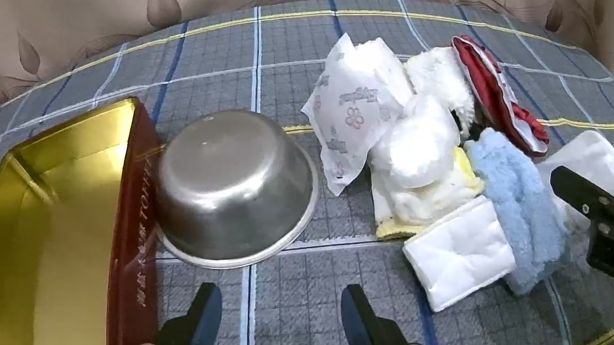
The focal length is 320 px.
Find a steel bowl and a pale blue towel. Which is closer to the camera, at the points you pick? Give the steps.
Steel bowl: at (238, 185), depth ≈ 18.3 cm
Pale blue towel: at (537, 236), depth ≈ 14.3 cm
Comparison: 14.3 < 18.3
Closer: pale blue towel
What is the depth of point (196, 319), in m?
0.09
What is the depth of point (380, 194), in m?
0.20
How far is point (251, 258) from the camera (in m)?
0.20
